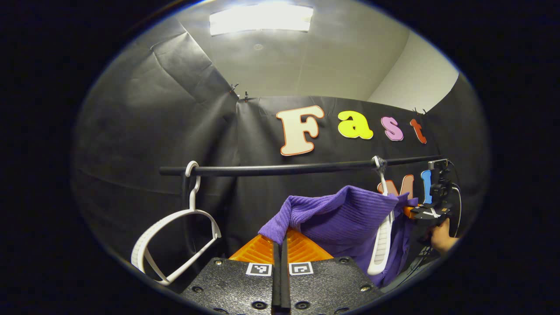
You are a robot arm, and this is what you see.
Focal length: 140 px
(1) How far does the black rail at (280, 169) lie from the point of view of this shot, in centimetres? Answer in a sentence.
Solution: From where the picture was taken, the black rail at (280, 169) is about 20.7 centimetres away.
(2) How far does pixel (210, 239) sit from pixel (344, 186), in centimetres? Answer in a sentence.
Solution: Pixel (210, 239) lies at a distance from pixel (344, 186) of about 60.7 centimetres.
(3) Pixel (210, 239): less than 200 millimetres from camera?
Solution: Nope.
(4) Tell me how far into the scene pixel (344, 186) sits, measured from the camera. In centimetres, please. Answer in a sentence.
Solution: The range from the camera to pixel (344, 186) is 58.1 centimetres.
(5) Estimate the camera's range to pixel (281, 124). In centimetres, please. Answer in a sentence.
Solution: The camera sees pixel (281, 124) at a depth of 72.5 centimetres.
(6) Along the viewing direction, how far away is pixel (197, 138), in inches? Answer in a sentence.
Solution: The depth of pixel (197, 138) is 16.1 inches.
